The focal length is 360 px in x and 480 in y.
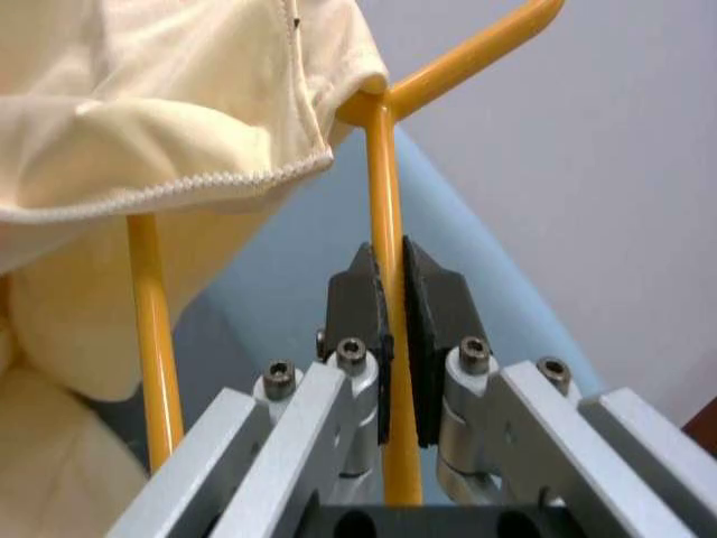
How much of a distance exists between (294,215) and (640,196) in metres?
0.544

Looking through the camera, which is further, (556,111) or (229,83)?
(556,111)

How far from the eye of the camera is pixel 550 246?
609mm

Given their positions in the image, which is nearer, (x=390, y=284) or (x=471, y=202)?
(x=390, y=284)

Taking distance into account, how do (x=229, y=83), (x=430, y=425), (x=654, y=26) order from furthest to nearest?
1. (x=654, y=26)
2. (x=229, y=83)
3. (x=430, y=425)

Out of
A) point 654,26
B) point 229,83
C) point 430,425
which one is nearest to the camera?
point 430,425

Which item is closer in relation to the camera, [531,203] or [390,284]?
[390,284]

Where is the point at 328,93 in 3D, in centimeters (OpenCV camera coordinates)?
(-1.0, -4.8, 13.3)

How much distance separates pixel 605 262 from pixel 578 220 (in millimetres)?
66

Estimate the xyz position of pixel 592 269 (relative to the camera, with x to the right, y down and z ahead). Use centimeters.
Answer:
(38.6, 0.0, 59.3)

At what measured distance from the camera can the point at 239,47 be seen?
0.149 meters

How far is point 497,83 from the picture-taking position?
608 millimetres

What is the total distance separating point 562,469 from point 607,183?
2.112 ft

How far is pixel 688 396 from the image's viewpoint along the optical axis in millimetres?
561

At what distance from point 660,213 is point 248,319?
2.190ft

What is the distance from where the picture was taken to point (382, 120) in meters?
0.139

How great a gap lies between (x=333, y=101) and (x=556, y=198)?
1.902 feet

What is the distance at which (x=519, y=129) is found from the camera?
606mm

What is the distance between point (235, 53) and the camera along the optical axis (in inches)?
5.85

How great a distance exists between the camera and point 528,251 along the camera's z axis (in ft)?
2.034

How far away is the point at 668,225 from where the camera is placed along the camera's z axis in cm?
55.5

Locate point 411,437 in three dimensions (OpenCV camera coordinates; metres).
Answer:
(0.019, 0.041, 0.120)

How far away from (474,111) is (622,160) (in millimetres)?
233
